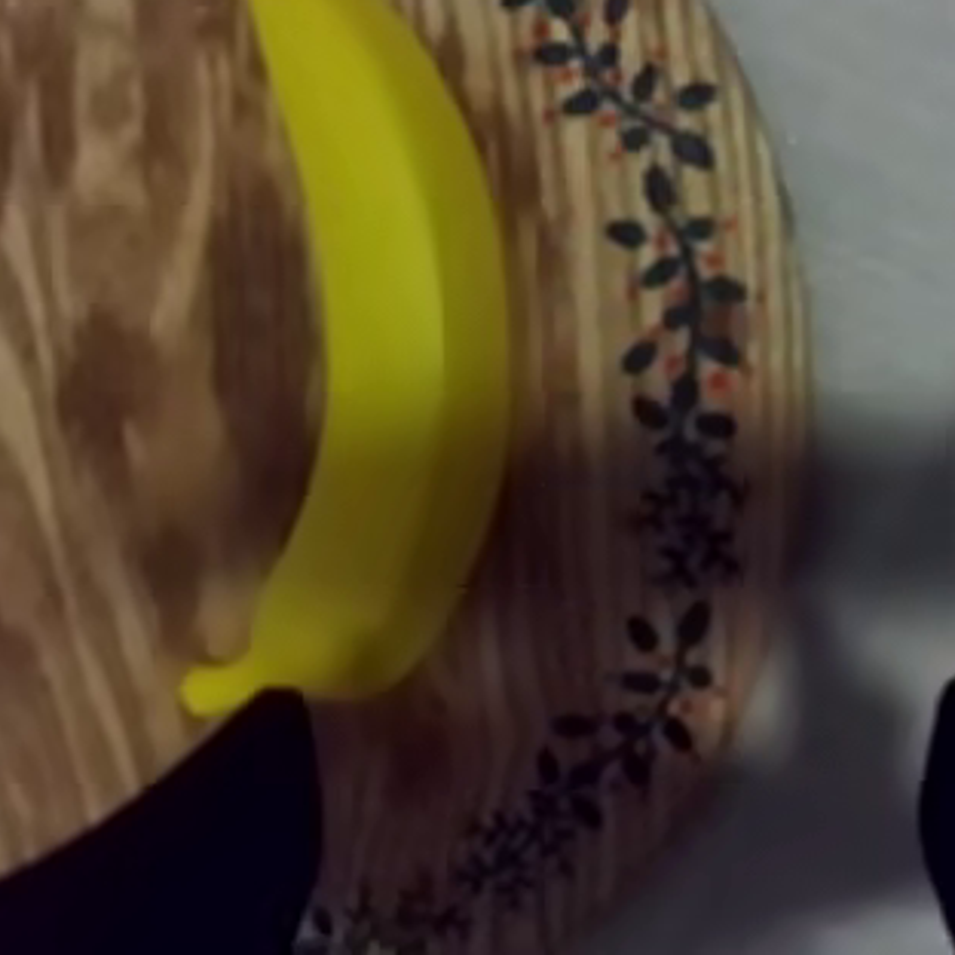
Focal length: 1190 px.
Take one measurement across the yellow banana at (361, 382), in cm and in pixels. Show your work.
Physical size ≈ 13.7 cm
Edge pixels: (330, 697), (398, 14)
Size in pixels = √((398 - 330)² + (697 - 14)²) = 686 px
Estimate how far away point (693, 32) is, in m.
0.225
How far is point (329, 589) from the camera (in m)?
0.217
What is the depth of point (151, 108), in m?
0.244
